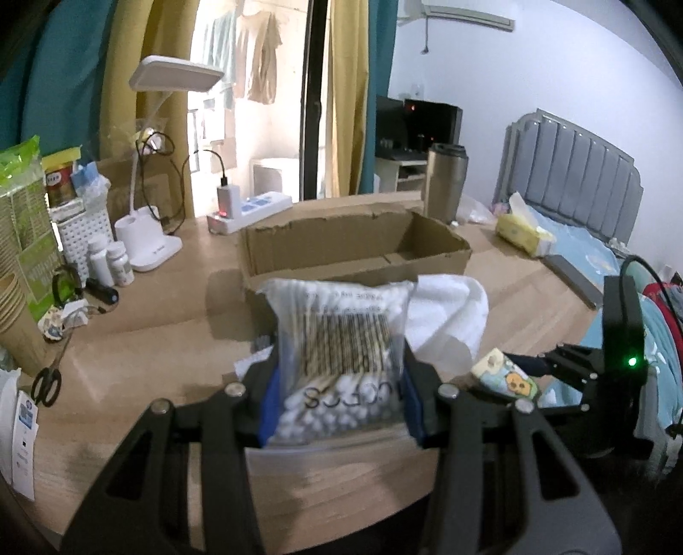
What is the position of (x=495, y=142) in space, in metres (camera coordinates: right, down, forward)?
(1.284, -1.104, 1.678)

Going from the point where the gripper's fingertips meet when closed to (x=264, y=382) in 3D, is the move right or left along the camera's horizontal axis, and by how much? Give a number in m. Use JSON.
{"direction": "left", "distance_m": 0.025}

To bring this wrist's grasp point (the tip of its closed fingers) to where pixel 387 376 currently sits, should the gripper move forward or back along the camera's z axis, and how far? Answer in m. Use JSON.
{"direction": "back", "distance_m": 0.036}

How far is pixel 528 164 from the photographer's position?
62.29 inches

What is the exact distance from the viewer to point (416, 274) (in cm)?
26.0

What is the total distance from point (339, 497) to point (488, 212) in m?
0.59

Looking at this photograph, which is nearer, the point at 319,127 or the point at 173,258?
the point at 173,258

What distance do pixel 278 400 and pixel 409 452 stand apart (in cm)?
13.4

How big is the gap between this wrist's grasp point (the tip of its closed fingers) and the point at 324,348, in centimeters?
3.4

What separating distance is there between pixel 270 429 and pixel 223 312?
0.23 meters

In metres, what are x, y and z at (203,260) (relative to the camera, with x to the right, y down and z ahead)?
(-0.210, -0.024, 0.364)

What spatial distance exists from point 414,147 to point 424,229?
1733 mm

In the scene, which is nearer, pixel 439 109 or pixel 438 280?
pixel 438 280

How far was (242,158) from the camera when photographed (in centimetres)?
228.9

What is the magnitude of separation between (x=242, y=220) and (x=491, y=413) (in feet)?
1.55

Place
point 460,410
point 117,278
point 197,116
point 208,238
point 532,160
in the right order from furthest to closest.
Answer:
point 197,116 > point 532,160 > point 208,238 > point 117,278 > point 460,410

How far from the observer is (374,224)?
0.36 metres

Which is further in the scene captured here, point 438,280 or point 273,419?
point 438,280

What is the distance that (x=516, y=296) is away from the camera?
0.32m

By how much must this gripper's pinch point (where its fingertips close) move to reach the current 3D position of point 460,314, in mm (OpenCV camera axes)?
(105, -2, 79)

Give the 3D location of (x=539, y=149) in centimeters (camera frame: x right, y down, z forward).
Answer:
(161.0, -102.3, 146.6)

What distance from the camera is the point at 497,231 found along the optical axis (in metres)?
0.50

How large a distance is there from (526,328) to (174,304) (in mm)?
442

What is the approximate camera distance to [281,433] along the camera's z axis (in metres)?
0.08

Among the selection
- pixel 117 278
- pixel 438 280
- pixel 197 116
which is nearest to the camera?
pixel 438 280

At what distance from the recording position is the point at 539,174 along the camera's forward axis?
1.56m

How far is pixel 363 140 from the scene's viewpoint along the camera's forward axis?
1091mm
